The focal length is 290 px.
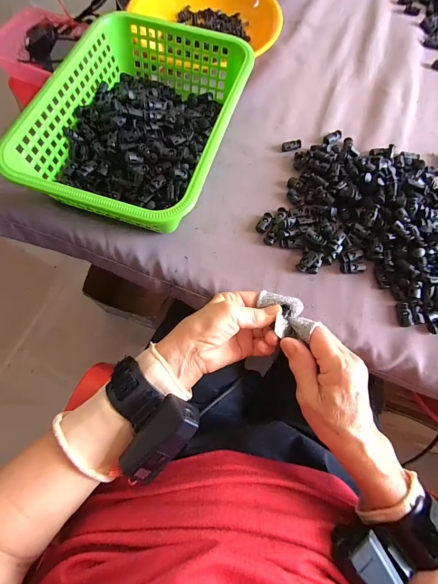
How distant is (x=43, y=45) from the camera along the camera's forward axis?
2.569 ft

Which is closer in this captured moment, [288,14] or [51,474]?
[51,474]

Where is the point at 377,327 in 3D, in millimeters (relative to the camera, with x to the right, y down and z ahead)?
(182, 41, 338)

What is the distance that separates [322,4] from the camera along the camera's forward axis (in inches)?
21.33

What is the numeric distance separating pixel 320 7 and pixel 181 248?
1.812ft

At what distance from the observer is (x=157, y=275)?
35.5cm

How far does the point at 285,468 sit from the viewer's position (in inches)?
11.45

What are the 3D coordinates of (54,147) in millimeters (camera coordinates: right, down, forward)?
(-204, -179, 360)

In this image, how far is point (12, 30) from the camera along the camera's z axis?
744mm

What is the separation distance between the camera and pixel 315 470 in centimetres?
29.9

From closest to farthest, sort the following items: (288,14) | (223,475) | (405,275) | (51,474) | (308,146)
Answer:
(51,474)
(223,475)
(405,275)
(308,146)
(288,14)

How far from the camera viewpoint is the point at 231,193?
0.39 metres

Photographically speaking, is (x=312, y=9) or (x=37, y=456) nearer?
(x=37, y=456)

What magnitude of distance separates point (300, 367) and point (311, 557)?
138 mm

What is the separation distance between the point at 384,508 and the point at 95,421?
24.7 cm

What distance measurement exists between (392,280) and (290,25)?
1.603ft

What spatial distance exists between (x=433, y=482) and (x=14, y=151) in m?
1.17

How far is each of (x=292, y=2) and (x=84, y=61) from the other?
0.42m

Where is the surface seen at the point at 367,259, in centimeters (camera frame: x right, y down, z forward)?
(18.0, -3.9, 35.8)

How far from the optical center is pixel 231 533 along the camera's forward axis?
22.5cm

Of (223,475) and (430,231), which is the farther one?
(430,231)

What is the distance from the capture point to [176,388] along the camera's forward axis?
265mm

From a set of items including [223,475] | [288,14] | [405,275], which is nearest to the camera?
[223,475]
